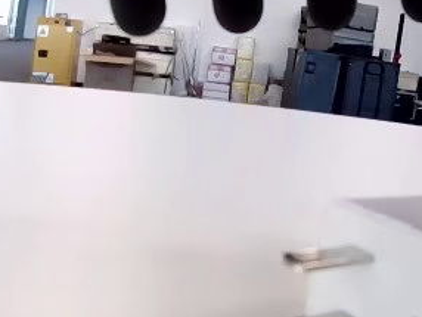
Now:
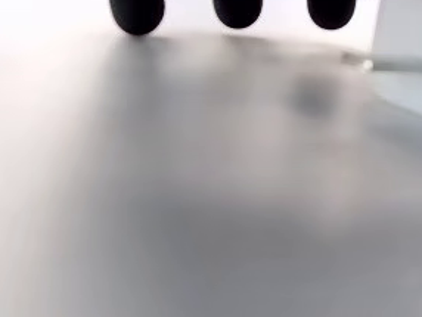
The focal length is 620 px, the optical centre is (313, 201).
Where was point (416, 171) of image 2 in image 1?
out of view
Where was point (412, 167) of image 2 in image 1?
out of view
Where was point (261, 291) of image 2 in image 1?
out of view
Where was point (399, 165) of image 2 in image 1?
out of view
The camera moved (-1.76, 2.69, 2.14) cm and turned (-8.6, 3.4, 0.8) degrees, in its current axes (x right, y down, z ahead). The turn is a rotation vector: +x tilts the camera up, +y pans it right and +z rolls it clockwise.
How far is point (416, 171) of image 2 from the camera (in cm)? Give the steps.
Same point in image 1: out of view, so can't triangulate
Depth ≈ 7.5 cm
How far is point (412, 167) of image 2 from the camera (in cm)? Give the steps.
Same point in image 1: out of view, so can't triangulate
Depth ≈ 7.7 cm
